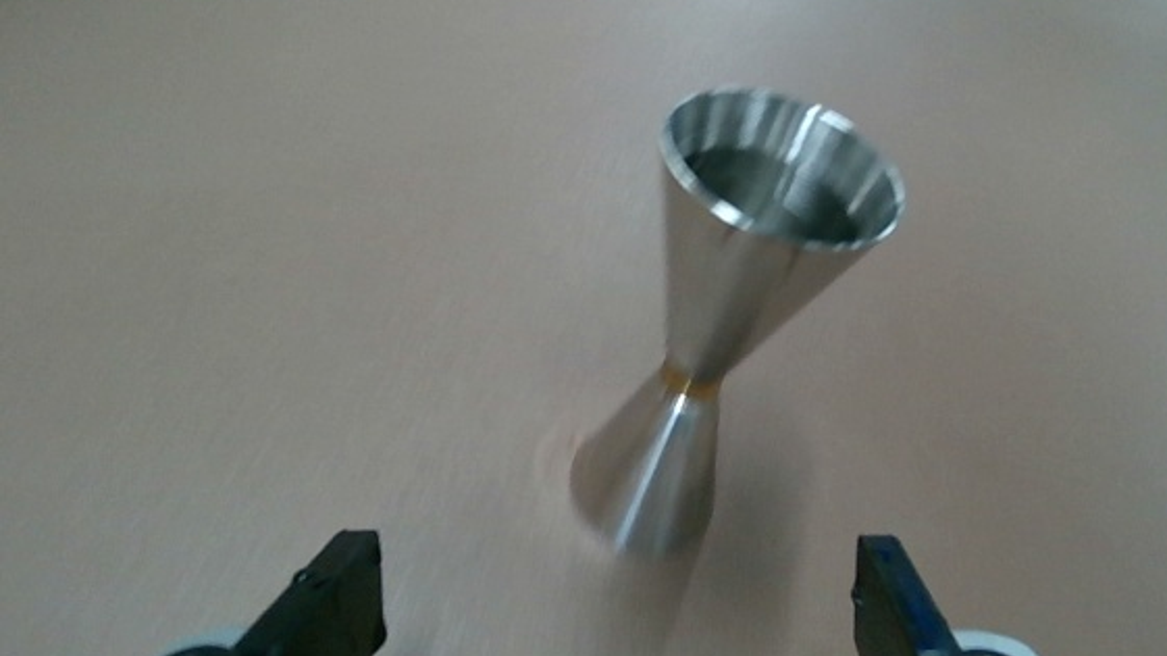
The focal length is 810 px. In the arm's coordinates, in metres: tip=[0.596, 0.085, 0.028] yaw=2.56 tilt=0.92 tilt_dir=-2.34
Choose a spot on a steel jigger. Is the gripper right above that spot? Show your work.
Steel jigger: at (735, 340)
Spot straight below the gripper: (592, 620)
Error right in the image: about 0.015 m
Error up in the image: about 0.028 m
Image right, in the arm's axes = (cos(yaw), sin(yaw)) = (cos(2.56), sin(2.56)) = (-0.836, 0.549)
Image up, in the arm's axes = (-sin(yaw), cos(yaw)) = (-0.549, -0.836)
Move = error right * image right + error up * image up = 0.015 * (-0.836, 0.549) + 0.028 * (-0.549, -0.836) = (-0.028, -0.015) m
New position = tip + move = (0.596, 0.085) + (-0.028, -0.015) = (0.568, 0.070) m
Length of the move = sqrt((-0.028)^2 + (-0.015)^2) = 0.032 m
Lined up (within 0.02 m)? 0.032 >= 0.02, so no
